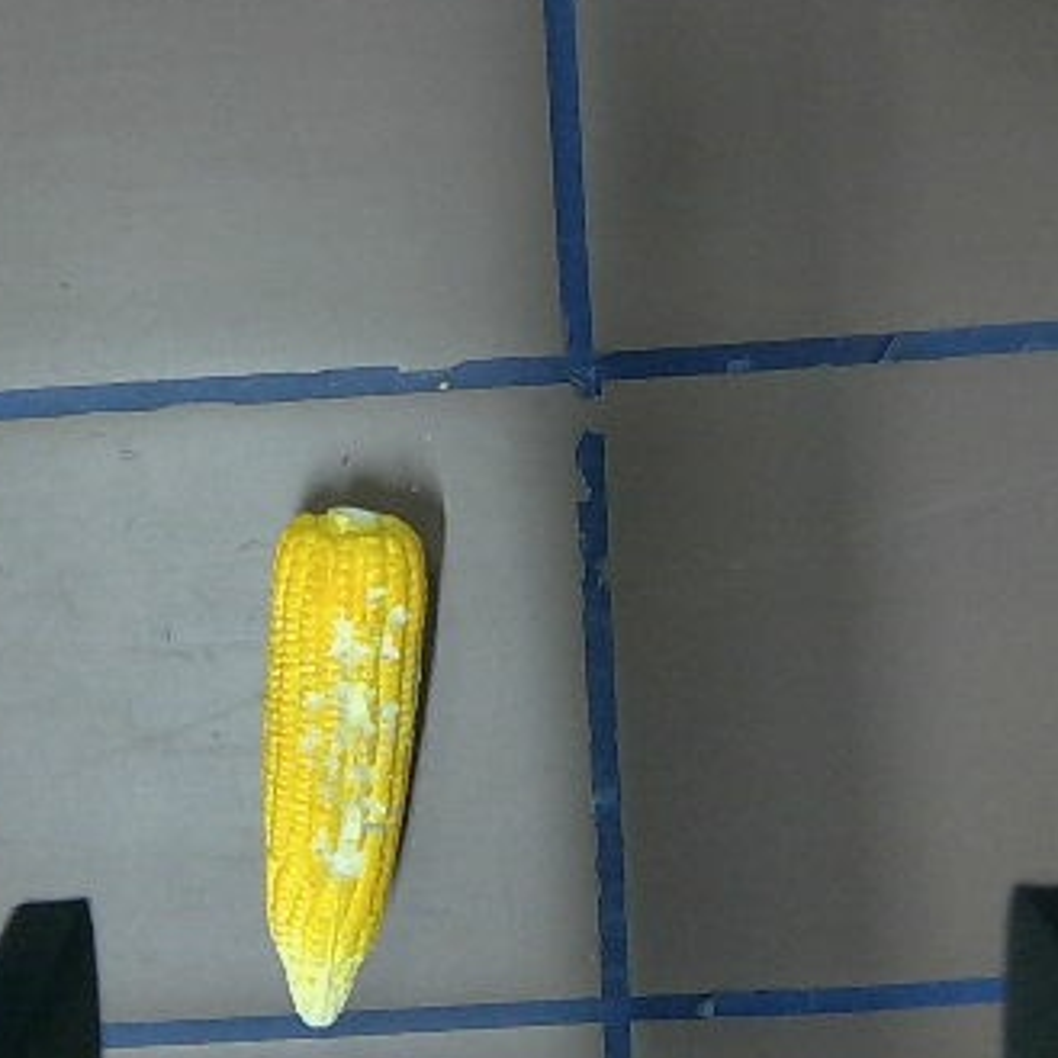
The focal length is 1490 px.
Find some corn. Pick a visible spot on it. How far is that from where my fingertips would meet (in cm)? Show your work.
Where the fingertips would meet: at (538, 928), depth ≈ 16.0 cm
Corn: at (345, 574), depth ≈ 47.7 cm
Forward = object depth − fingertip depth = 47.7 − 16.0 = 31.7 cm
Right of the fingertips ≈ -3.9 cm
Down from the fingertips ≈ 0.2 cm
Distance = √(forward² + right² + down²) = √(31.7² + (-3.9)² + 0.2²) = 31.9 cm
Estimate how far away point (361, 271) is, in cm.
49.6
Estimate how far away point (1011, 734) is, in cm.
52.0
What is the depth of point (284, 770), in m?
0.49
